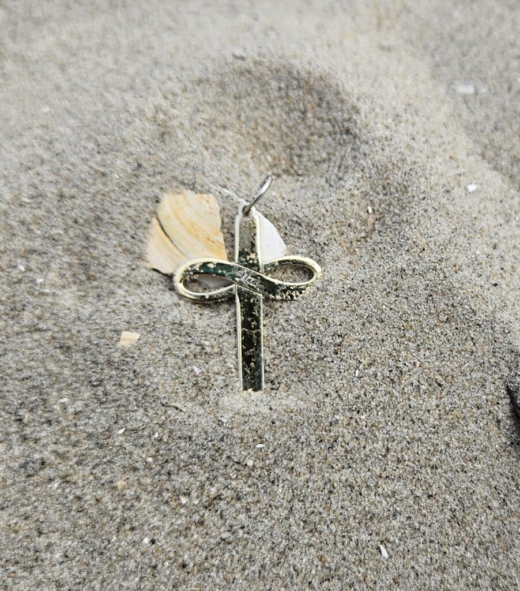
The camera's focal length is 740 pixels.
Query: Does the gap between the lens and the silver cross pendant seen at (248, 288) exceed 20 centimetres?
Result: no
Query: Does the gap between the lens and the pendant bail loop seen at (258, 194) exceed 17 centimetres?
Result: no
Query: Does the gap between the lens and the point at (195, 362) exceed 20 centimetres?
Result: no
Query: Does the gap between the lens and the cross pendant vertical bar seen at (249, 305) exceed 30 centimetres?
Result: no
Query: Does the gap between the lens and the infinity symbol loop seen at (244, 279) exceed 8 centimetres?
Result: yes
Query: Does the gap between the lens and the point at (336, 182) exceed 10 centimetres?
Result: yes
